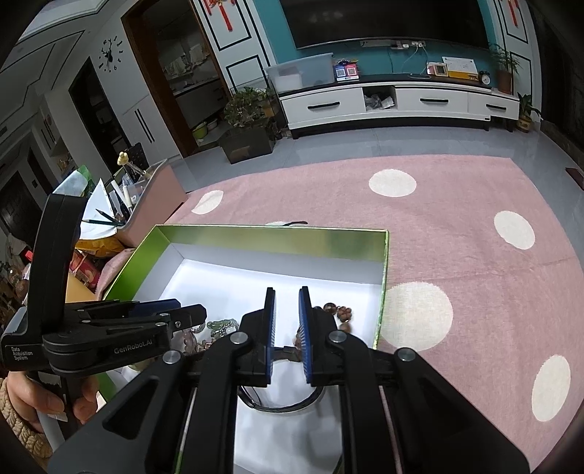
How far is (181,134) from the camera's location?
2.262m

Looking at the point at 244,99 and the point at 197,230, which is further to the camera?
the point at 244,99

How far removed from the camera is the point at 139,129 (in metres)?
2.122

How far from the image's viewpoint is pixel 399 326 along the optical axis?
166mm

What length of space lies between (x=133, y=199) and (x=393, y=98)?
66.32 inches

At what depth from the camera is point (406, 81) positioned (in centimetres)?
110.8

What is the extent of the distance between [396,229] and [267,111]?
1.750 meters

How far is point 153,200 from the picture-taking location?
0.380 m

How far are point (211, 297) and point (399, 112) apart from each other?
5.510 feet

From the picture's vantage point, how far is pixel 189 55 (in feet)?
8.649

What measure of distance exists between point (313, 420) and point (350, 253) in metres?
0.140

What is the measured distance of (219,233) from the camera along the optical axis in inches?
8.64

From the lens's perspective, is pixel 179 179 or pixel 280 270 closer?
pixel 280 270

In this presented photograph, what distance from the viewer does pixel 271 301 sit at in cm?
10.7

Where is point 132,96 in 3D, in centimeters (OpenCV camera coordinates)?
(-184.4, -165.6, 176.1)

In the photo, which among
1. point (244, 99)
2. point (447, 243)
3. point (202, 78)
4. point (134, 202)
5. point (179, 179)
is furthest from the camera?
point (202, 78)

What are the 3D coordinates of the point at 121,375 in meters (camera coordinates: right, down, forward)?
(-0.211, 0.175, 0.181)
